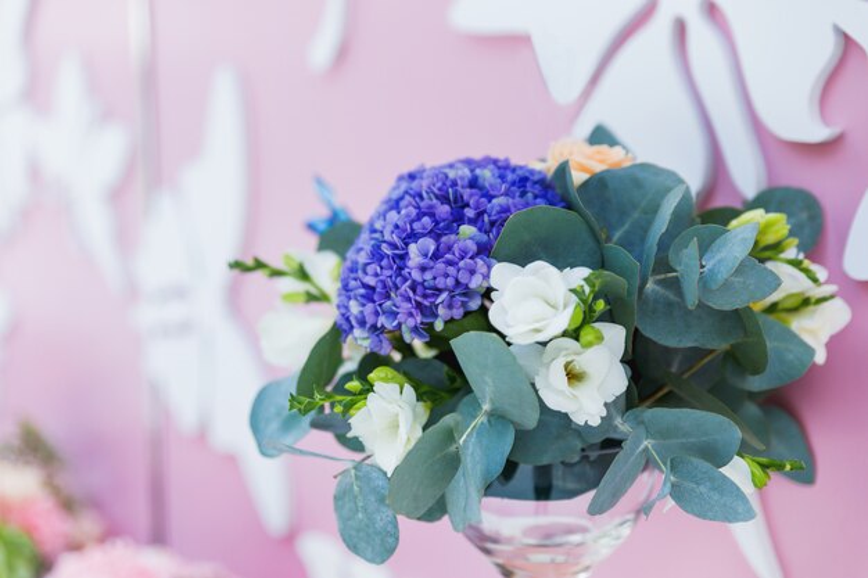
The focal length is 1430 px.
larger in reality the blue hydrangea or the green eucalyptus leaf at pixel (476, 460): blue hydrangea
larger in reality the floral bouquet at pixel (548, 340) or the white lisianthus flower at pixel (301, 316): floral bouquet
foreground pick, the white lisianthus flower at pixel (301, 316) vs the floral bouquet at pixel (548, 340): floral bouquet
